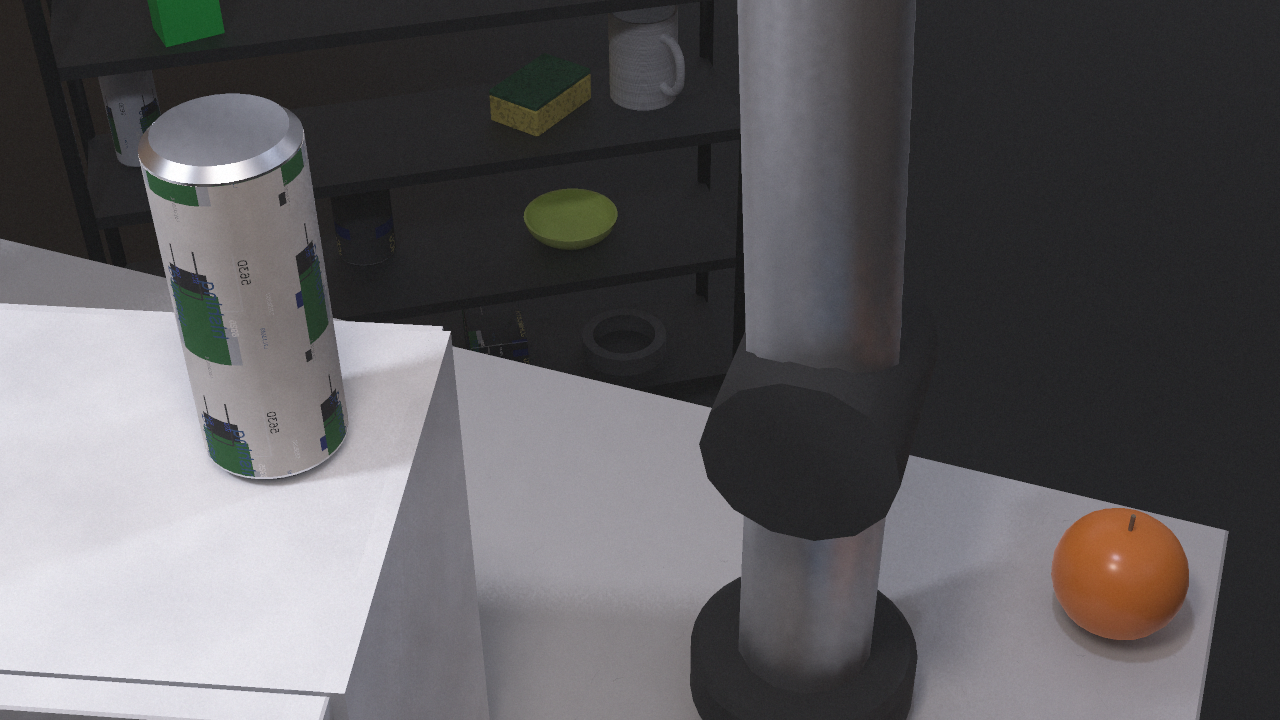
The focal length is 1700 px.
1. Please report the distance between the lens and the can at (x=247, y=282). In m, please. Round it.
0.6
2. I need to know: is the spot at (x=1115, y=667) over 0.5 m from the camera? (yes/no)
Yes
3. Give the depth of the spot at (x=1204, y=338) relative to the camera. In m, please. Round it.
2.1
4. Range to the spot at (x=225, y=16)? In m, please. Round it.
1.7
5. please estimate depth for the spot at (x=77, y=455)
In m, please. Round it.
0.6
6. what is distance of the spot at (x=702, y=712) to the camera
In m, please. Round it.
0.9
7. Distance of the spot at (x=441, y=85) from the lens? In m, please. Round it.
2.6
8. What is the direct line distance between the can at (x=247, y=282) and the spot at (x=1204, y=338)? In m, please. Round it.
1.8
